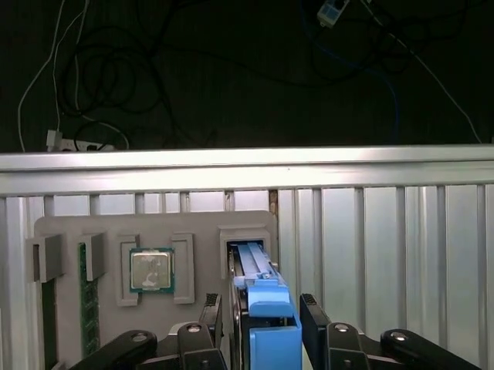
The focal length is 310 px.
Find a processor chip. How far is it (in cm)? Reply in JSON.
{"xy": [152, 270], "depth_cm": 25.2}
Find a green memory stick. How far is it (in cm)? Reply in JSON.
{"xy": [87, 301], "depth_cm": 24.3}
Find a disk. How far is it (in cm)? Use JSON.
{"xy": [272, 339], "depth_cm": 11.7}
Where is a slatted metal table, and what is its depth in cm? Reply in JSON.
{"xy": [386, 232], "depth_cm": 28.3}
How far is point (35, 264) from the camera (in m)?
0.238
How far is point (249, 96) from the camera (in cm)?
110.5
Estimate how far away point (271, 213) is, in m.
0.273
